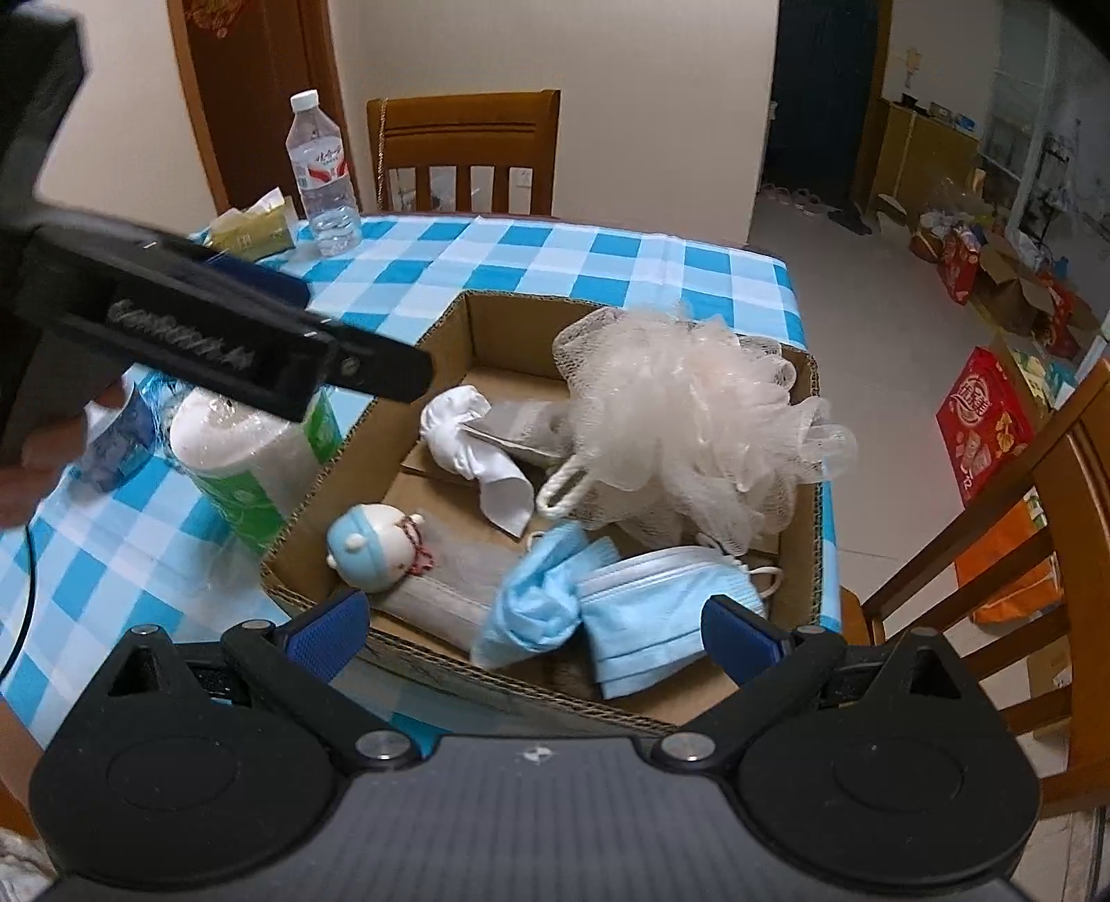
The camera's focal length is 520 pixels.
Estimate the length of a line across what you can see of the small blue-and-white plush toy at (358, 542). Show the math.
Physical span ≈ 5.0 cm
Edges: (327, 531), (416, 562)
Apparent span = √((416 - 327)² + (562 - 531)²) = 94 px
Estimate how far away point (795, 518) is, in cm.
25.9
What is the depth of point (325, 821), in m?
0.04
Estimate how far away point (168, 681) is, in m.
0.06
